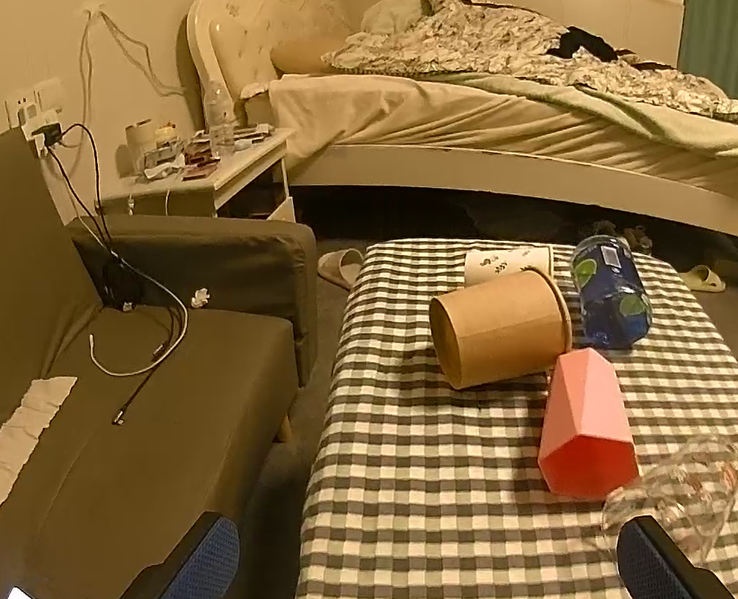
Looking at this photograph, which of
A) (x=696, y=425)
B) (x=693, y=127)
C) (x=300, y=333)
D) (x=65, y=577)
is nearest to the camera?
(x=696, y=425)

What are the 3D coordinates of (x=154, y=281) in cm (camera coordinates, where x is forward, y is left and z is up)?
(85.7, 42.8, 5.1)

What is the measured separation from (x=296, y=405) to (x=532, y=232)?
1091 millimetres

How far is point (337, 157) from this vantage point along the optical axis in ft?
4.670

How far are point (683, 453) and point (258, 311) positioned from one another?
712mm

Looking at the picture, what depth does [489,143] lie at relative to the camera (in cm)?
131.3

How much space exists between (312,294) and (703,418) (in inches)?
26.37

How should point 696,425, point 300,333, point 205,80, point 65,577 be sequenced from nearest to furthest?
point 696,425, point 65,577, point 300,333, point 205,80

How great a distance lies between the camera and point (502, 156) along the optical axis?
131.2 centimetres

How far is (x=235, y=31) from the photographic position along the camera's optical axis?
4.457 feet

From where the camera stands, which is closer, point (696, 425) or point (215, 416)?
point (696, 425)

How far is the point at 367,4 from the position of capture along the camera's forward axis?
237.9 centimetres

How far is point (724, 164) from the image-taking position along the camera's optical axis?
3.616 ft

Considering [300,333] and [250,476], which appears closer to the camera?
[250,476]

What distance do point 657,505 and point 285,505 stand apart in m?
0.727

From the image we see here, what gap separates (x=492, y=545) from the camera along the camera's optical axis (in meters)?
0.242

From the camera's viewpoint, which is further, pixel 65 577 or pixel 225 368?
pixel 225 368

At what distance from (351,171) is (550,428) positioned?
128.3 cm

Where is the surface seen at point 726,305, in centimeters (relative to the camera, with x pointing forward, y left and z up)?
(127.0, -123.0, 3.7)

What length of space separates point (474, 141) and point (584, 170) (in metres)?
0.343

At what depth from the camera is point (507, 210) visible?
168.0 cm

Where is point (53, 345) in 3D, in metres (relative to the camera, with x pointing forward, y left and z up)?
(0.754, 0.622, -0.057)

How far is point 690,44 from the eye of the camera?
201.6 centimetres
